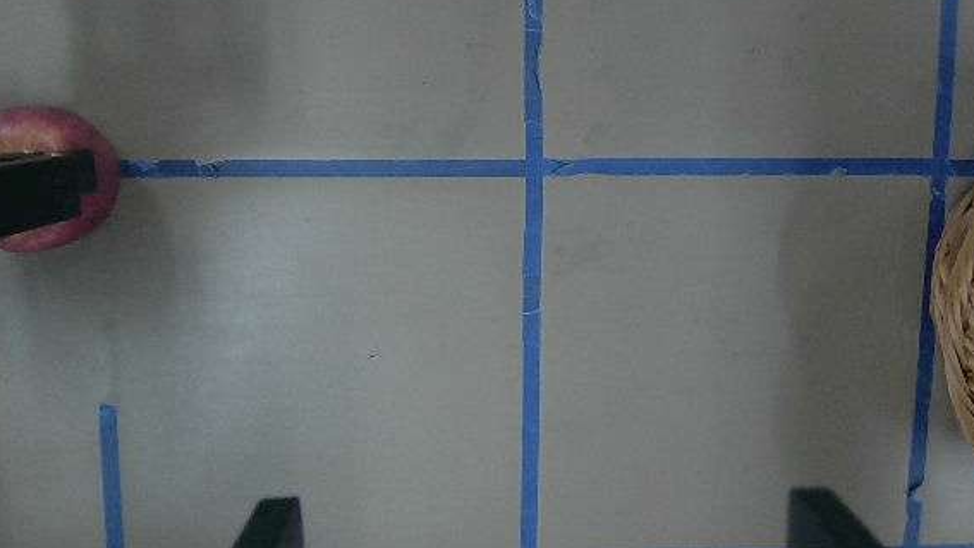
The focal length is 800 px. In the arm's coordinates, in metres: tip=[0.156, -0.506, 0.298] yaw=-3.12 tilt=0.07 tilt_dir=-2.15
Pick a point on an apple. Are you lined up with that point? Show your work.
Apple: pixel (24, 127)
Spot straight below the gripper: (484, 294)
Gap right in the image ≈ -0.231 m
Gap up in the image ≈ 0.097 m
Image right, in the arm's axes = (cos(yaw), sin(yaw)) = (cos(-3.12), sin(-3.12)) = (-1.000, -0.022)
Image up, in the arm's axes = (-sin(yaw), cos(yaw)) = (0.022, -1.000)
Move = gap right * image right + gap up * image up = -0.231 * (-1.000, -0.022) + 0.097 * (0.022, -1.000) = (0.233, -0.092) m
Goal = tip + move = (0.156, -0.506) + (0.233, -0.092) = (0.389, -0.598) m
Distance to move = sqrt(0.233^2 + (-0.092)^2) = 0.251 m
Lined up (within 0.02 m)? 0.251 >= 0.02, so no
